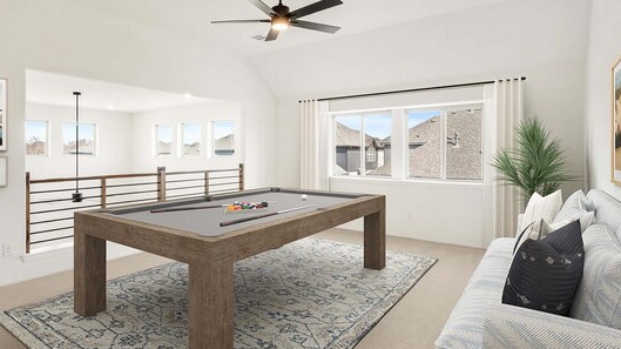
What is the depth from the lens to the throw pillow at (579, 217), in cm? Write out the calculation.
Edges: (545, 223), (592, 223)
Real size across the line of sight ≈ 25.5 cm
Size in the image = 592 - 545 = 47 px
Focal length ≈ 370 px
Distance from the camera = focal length · real size / size in the image = 370 · 25.5 / 47 = 200.7 cm
